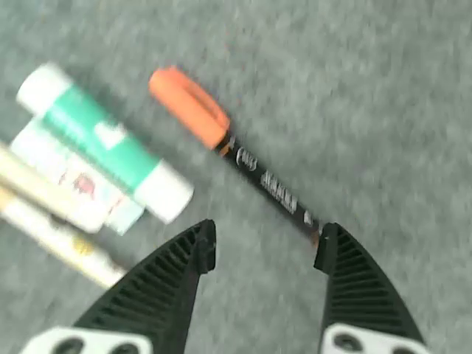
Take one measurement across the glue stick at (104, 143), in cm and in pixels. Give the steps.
True size ~ 2.1 cm
Edge pixels: (89, 161), (121, 125)
Size in pixels = sqrt((121 - 89)**2 + (161 - 125)**2) = 48 px
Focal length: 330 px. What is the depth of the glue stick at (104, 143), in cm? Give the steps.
Depth = focal length * true size / size in pixels = 330 * 2.1 / 48 = 14.4 cm
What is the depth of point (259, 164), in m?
0.17
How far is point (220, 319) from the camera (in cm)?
19.2
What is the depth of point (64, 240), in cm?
15.8
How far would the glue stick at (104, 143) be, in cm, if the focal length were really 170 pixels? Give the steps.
Depth = focal length * true size / size in pixels = 170 * 2.1 / 48 = 7.4 cm
